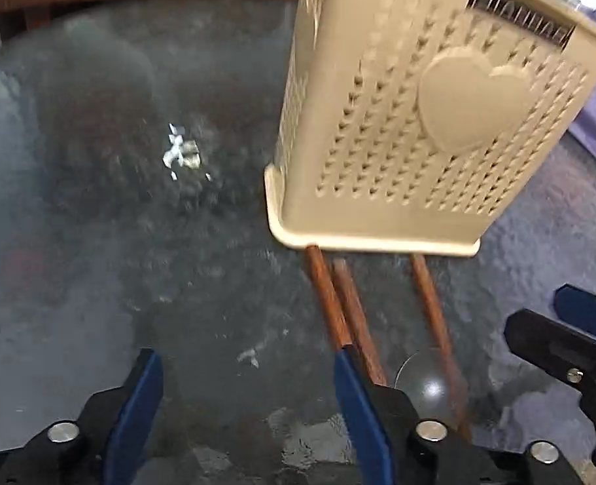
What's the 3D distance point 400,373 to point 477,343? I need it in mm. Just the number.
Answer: 54
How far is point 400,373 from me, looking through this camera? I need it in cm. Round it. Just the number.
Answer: 18
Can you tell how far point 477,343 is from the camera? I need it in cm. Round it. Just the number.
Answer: 20
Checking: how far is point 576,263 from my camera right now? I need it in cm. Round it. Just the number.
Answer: 27
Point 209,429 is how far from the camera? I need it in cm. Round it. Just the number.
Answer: 14
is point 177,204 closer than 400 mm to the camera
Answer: yes
